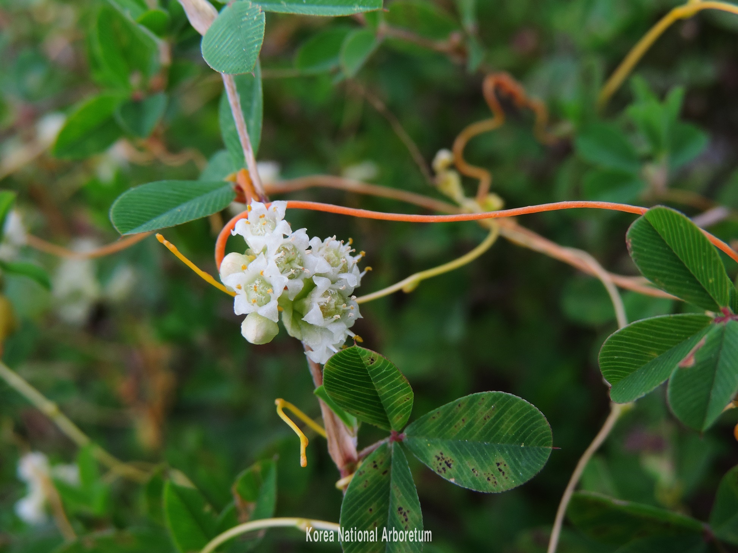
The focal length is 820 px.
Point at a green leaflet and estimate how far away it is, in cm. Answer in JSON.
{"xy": [482, 442], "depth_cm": 7.2}
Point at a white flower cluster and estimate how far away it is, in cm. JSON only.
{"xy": [292, 282], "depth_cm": 6.9}
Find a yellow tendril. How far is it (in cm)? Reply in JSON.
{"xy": [435, 270], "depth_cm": 8.9}
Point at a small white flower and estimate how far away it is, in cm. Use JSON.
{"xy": [328, 318], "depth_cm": 6.9}
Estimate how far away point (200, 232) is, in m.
0.112
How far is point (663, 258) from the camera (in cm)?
7.1
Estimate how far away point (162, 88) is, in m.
0.106
